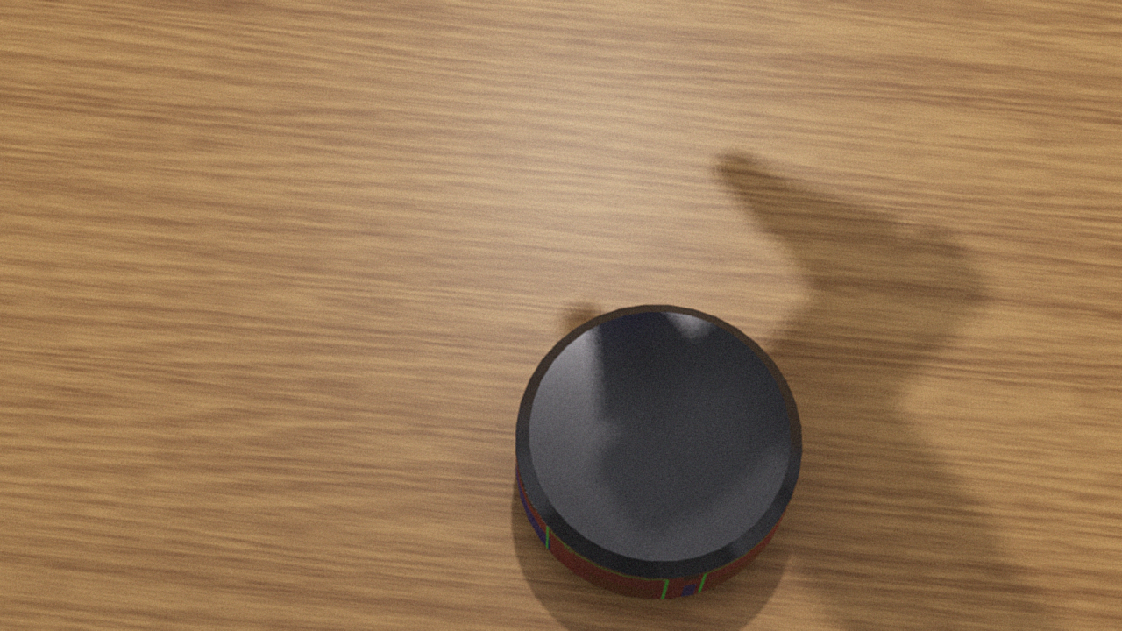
The can near [656, 450] lies at roughly 57 cm from the camera.
As far as I can tell, point [141, 401] is 61 cm from the camera.
Along the camera's viewing axis, point [872, 62] is 66 cm out.
